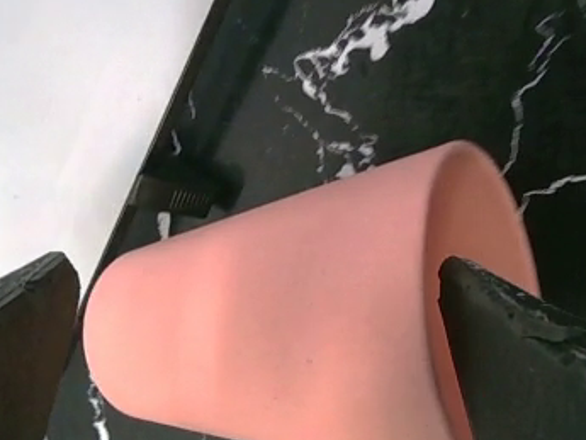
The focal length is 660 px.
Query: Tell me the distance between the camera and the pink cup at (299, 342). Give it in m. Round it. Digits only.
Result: 0.16
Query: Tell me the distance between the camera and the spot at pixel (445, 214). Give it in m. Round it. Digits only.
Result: 0.16
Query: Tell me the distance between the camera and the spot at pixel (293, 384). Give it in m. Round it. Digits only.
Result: 0.16
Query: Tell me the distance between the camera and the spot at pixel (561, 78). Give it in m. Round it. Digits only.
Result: 0.20
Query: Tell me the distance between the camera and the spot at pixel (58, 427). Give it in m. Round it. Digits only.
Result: 0.32
